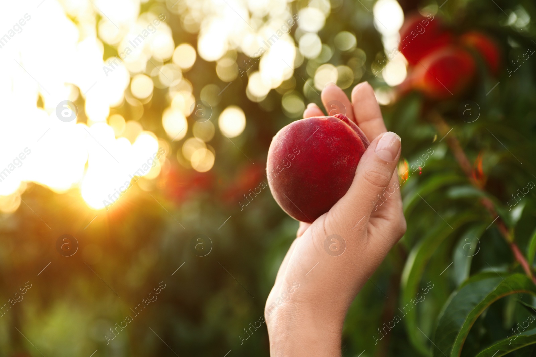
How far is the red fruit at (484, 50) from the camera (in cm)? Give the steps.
Edge pixels: (462, 35), (498, 69)
True size ≈ 3.5 cm
Size in the image = √((498 - 462)² + (69 - 35)²) = 50 px
Focal length ≈ 1210 px
Distance = focal length × true size / size in the image = 1210 × 3.5 / 50 = 84.7 cm
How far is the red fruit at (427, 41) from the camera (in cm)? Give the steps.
Edge pixels: (398, 49), (440, 24)
True size ≈ 3.5 cm
Size in the image = √((440 - 398)² + (49 - 24)²) = 49 px
Distance = focal length × true size / size in the image = 1210 × 3.5 / 49 = 86.4 cm
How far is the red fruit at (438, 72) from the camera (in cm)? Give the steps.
Edge pixels: (423, 92), (465, 50)
True size ≈ 4.1 cm
Size in the image = √((465 - 423)² + (92 - 50)²) = 59 px
Distance = focal length × true size / size in the image = 1210 × 4.1 / 59 = 84.1 cm
